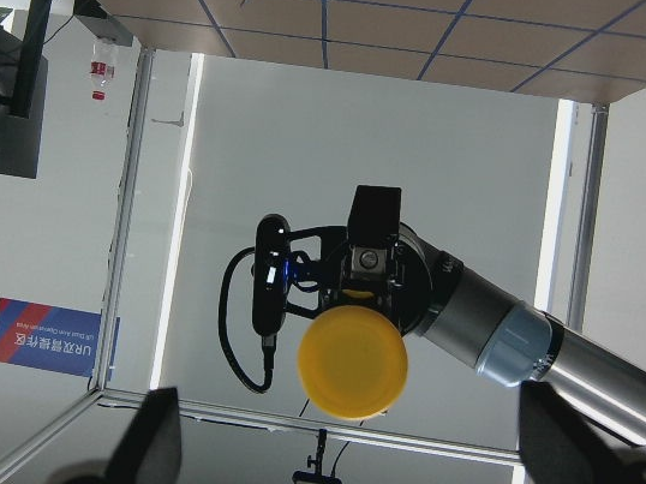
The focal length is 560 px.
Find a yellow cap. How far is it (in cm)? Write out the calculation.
Location: (352, 354)
Endpoints: (353, 305), (353, 419)
Size in pixels = 419 − 305 = 114 px
True size ≈ 4.1 cm
Depth = focal length × true size / size in pixels = 560 × 4.1 / 114 = 20.1 cm
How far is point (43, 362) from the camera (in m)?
2.443
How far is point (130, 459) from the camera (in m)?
0.112
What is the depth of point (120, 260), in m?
1.378
